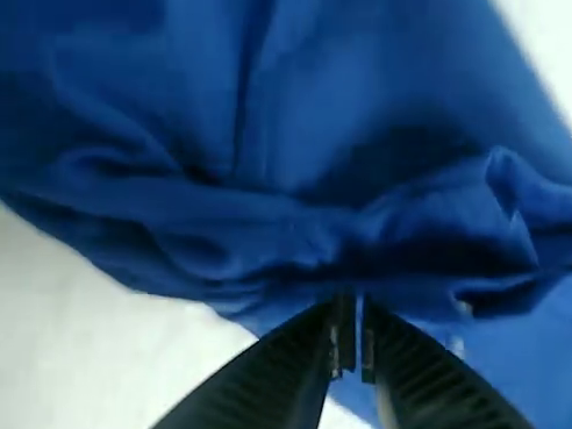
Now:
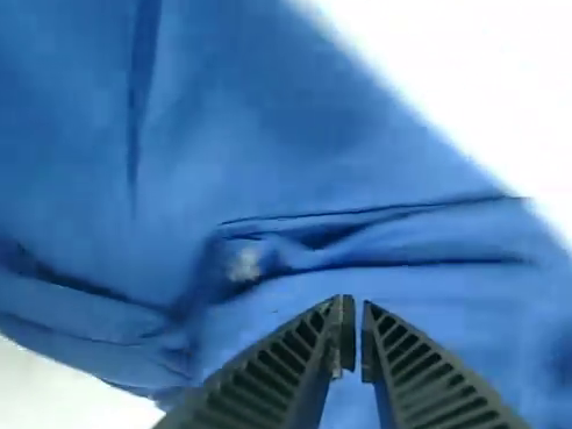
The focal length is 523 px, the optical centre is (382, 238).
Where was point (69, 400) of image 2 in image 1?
[98, 319]
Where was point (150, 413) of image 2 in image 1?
[180, 350]
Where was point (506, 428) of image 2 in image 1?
on the gripper
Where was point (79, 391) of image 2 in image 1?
[111, 312]
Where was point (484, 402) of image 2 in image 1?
on the gripper
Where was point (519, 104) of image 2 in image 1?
out of view
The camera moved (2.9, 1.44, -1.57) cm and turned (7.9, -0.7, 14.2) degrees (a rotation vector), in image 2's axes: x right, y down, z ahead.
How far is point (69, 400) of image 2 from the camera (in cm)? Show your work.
Same point in image 1: (98, 319)
Lens distortion: small
Without the rotation = (98, 319) rotated by (-7.9, 0.7, -14.2) degrees = (133, 463)
Parallax in x = 133 - 69 = 64 px
Pixels from centre = 133 - 382 = -249 px
Depth = (focal length · move right - pixels from centre · move ahead) / parallax = (523 · 2.9 - (-249) · (-1.57)) / 64 = (1516.7 - 390.93) / 64 = 1125.77 / 64 = 17.6 cm
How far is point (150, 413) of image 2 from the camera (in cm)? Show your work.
Same point in image 1: (180, 350)
Lens distortion: small
Without the rotation = (180, 350) rotated by (-7.9, 0.7, -14.2) degrees = (222, 475)
Parallax in x = 222 - 150 = 72 px
Pixels from centre = 222 - 382 = -160 px
Depth = (focal length · move right - pixels from centre · move ahead) / parallax = (523 · 2.9 - (-160) · (-1.57)) / 72 = (1516.7 - 251.2) / 72 = 1265.5 / 72 = 17.6 cm
